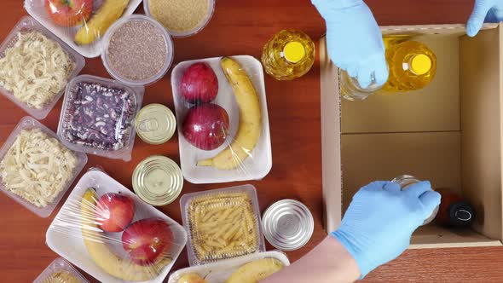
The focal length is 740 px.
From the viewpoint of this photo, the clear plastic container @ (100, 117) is 123 cm away.
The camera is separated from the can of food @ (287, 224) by 127 cm.
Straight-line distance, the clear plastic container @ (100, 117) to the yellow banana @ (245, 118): 24 cm.
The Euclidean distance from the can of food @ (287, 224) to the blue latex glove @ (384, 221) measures 20 cm.
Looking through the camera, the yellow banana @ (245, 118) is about 124 cm away.
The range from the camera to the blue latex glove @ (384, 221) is 113 cm.
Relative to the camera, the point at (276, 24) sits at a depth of 127 cm.
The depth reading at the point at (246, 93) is 123 cm.
